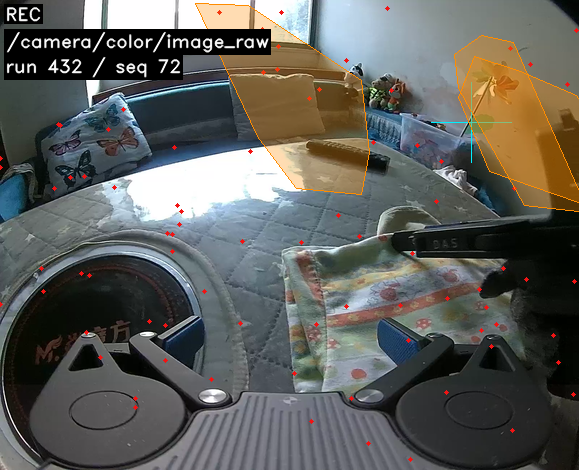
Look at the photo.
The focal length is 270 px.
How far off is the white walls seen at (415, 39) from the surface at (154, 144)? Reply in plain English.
~1.877 m
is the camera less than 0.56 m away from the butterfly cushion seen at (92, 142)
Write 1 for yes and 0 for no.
0
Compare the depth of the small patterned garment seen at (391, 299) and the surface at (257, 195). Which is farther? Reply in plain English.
The surface at (257, 195) sits farther back.
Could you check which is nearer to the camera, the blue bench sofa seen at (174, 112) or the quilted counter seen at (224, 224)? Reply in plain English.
Should be the quilted counter.
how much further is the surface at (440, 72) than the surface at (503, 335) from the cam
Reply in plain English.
1.050 m farther.
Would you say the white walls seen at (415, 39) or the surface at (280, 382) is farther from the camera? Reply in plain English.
The white walls seen at (415, 39).
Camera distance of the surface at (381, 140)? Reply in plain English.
Somewhere near 1.616 m.
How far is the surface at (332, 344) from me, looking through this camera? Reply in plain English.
It's about 0.168 m away.
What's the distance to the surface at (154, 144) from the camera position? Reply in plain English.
About 1.416 m.
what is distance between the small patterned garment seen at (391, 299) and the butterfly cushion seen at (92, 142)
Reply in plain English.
The distance is about 1.582 m.
